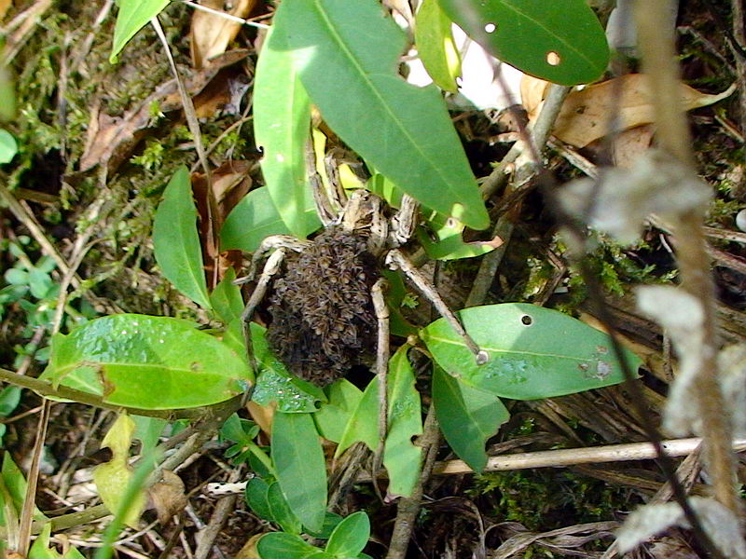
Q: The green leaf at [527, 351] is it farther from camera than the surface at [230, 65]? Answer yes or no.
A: no
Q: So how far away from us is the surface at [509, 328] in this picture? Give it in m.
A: It's about 0.151 m away.
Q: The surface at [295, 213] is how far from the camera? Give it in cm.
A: Somewhere near 15.5 cm.
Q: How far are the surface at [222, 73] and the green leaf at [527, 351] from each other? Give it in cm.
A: I'd say 8.1 cm.
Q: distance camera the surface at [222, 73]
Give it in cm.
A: Roughly 18.9 cm from the viewpoint.
